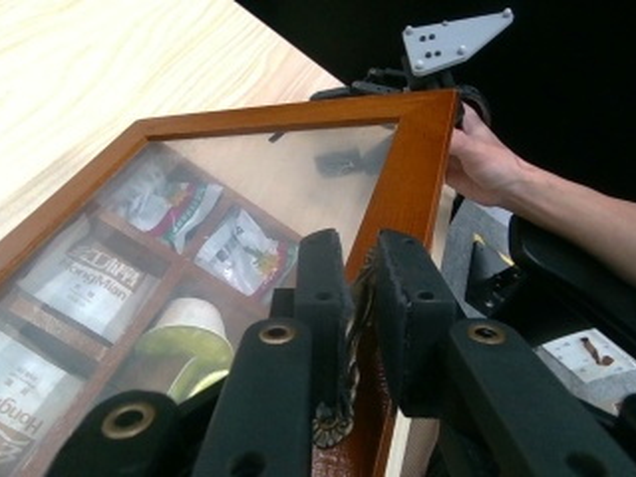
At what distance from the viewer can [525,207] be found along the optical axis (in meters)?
0.413

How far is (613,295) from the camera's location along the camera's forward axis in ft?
1.413

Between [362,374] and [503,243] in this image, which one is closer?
[362,374]

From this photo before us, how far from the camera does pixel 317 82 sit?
496mm

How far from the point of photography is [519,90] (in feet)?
2.837

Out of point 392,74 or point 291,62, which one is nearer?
point 392,74

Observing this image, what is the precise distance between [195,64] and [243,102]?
0.056m

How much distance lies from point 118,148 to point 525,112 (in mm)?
862

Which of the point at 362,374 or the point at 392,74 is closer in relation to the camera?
the point at 362,374

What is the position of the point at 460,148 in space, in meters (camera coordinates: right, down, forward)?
(0.123, -0.079, 0.375)

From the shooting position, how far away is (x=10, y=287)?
19.8 cm

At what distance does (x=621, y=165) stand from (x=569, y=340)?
2.544 ft

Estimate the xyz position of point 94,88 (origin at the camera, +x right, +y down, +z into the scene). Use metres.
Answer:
(-0.176, -0.118, 0.338)

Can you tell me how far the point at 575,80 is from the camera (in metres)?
0.821

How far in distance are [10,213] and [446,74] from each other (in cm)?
31.6

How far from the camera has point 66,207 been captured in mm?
229

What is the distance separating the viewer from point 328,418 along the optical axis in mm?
87
